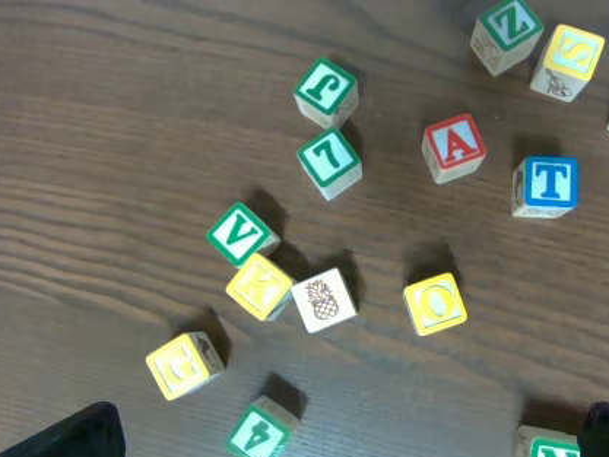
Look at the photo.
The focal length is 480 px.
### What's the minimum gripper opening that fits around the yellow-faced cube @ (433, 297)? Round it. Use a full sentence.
From the image, the width of the yellow-faced cube @ (433, 297) is estimated at 3 centimetres.

